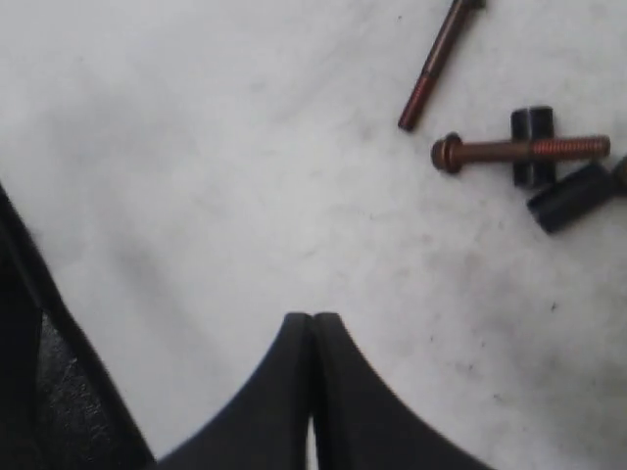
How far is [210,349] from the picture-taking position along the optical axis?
302 mm

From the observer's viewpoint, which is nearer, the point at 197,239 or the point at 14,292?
the point at 197,239

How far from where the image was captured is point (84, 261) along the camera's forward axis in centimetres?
33.8

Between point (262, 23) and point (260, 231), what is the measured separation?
122 mm

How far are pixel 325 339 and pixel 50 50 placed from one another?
13.43 inches

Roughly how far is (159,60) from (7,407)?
28.1cm

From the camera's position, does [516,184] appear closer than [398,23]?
Yes

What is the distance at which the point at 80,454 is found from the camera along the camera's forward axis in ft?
1.097

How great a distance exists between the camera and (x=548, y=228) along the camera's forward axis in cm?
21.7

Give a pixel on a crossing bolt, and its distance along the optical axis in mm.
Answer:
(490, 151), 220 mm

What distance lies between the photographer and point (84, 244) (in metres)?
0.338

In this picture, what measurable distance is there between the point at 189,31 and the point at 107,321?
201mm

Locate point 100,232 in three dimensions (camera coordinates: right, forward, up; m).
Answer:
(-0.147, 0.332, -0.013)

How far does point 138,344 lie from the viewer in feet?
1.059

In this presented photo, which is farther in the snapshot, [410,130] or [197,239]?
[197,239]

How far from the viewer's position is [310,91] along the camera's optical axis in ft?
0.892

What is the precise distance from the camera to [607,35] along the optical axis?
0.713ft

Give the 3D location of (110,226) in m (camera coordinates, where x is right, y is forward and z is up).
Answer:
(-0.139, 0.329, -0.009)
